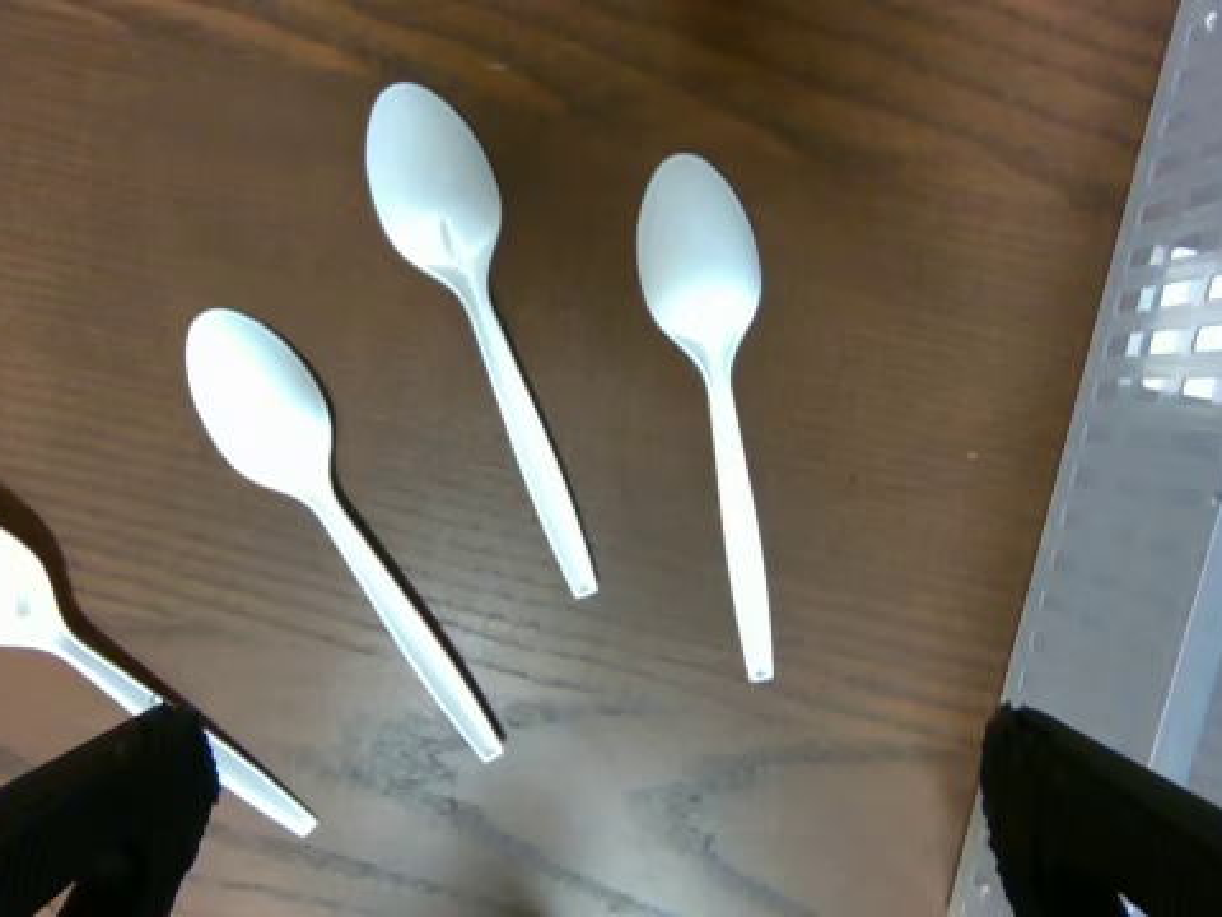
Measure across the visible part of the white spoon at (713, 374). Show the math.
True size ≈ 17.0 cm
Edges: (682, 153), (758, 680)
Size in pixels = sqrt((758 - 682)^2 + (680 - 153)^2) = 532 px
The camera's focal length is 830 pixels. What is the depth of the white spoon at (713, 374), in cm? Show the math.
Depth = focal length * true size / size in pixels = 830 * 17.0 / 532 = 26.5 cm
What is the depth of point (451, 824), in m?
0.277
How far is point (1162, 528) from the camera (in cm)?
20.9
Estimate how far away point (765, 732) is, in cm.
27.6
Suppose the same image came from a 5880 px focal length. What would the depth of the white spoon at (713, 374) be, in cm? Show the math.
Depth = focal length * true size / size in pixels = 5880 * 17.0 / 532 = 187.9 cm
